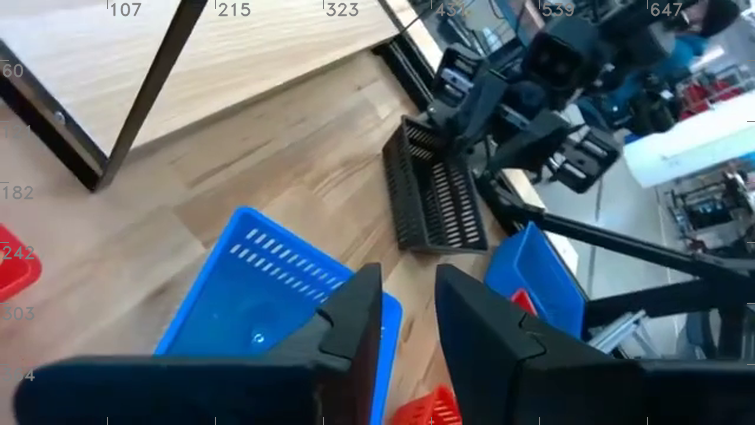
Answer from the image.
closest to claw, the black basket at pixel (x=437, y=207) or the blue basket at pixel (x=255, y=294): the blue basket
